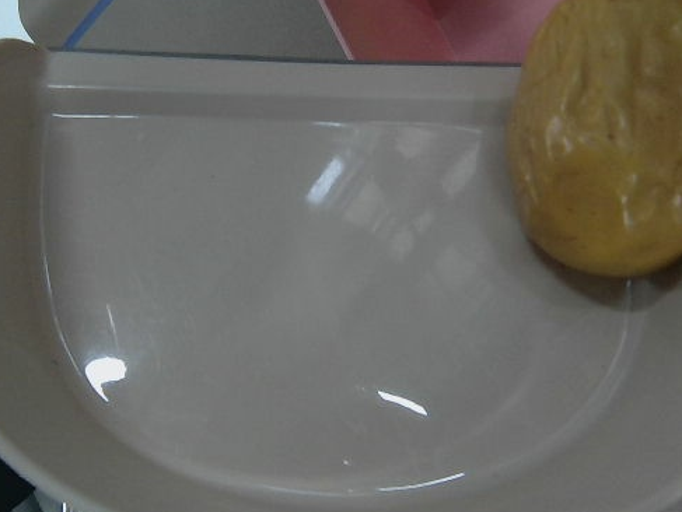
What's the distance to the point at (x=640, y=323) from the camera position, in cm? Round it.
Looks like 22 cm.
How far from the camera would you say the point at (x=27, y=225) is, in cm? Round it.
Its depth is about 22 cm.
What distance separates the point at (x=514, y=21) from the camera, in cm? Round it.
40 cm or so.
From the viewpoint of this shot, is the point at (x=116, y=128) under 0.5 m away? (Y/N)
Y
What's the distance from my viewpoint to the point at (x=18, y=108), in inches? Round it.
I'd estimate 9 in.
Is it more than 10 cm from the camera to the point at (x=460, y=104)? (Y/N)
Y
